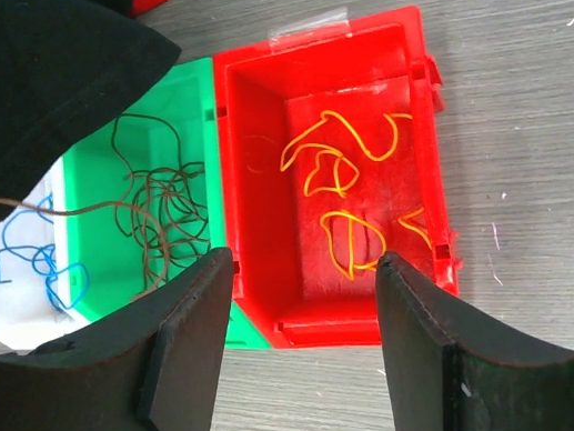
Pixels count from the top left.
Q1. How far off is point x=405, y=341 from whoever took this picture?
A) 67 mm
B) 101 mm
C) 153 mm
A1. B)

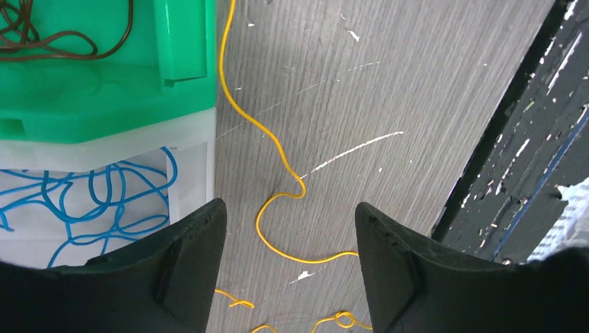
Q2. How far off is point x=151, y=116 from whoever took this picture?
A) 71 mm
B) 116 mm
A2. B)

